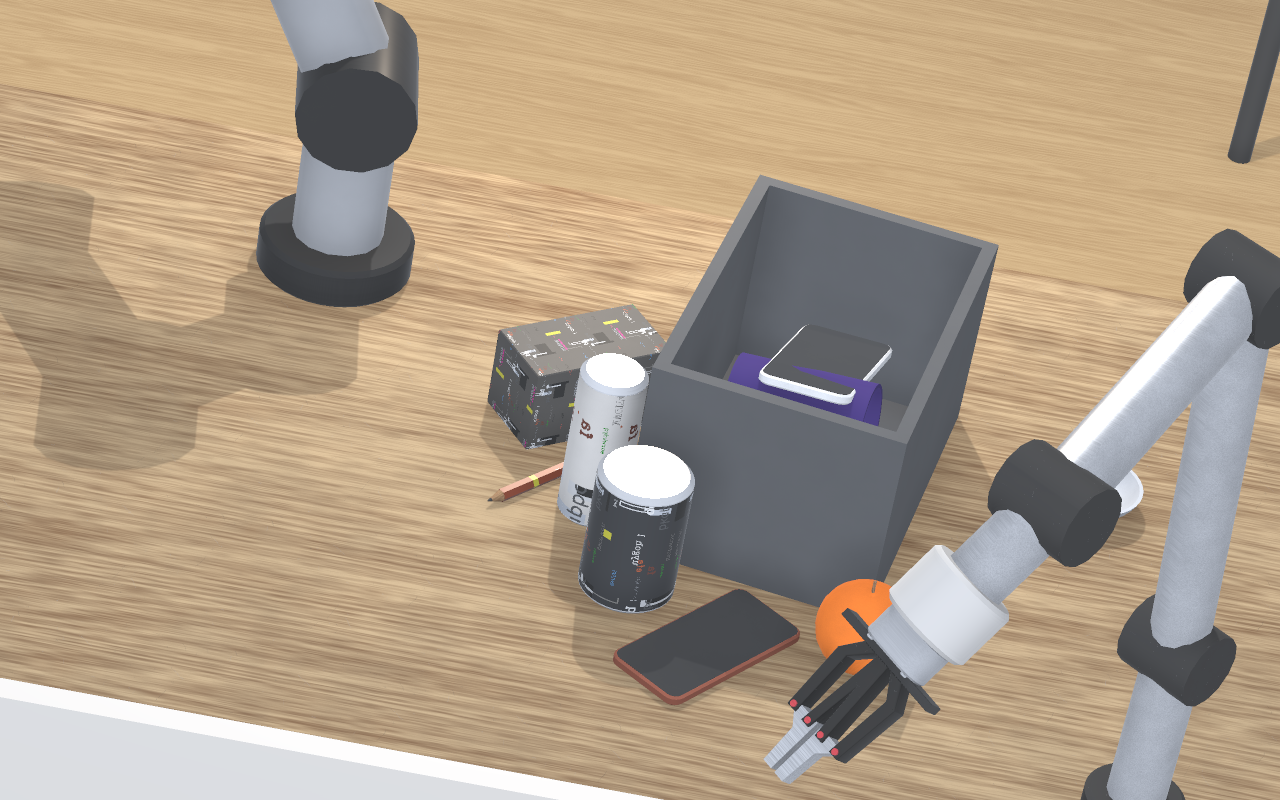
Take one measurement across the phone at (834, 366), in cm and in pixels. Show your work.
True span ≈ 7.7 cm
Endpoints: (779, 351), (872, 377)
Span in pixels = √((872 − 779)² + (377 − 351)²) = 97 px
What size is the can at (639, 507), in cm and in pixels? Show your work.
True span ≈ 12.7 cm
Endpoints: (619, 611), (652, 446)
Span in pixels = √((652 − 619)² + (611 − 446)²) = 168 px
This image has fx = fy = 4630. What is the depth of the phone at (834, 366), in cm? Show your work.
Depth = focal length × true span ÷ span in pixels = 4630 × 7.7 ÷ 97 = 367.5 cm
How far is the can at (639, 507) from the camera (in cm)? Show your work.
Depth = focal length × true span ÷ span in pixels = 4630 × 12.7 ÷ 168 = 350.0 cm
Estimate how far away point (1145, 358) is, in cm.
299.3
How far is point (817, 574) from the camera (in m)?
3.526
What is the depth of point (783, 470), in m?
3.484
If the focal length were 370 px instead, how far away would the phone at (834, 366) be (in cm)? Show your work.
Depth = focal length × true span ÷ span in pixels = 370 × 7.7 ÷ 97 = 29.4 cm
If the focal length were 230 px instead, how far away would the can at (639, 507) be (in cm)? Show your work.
Depth = focal length × true span ÷ span in pixels = 230 × 12.7 ÷ 168 = 17.4 cm
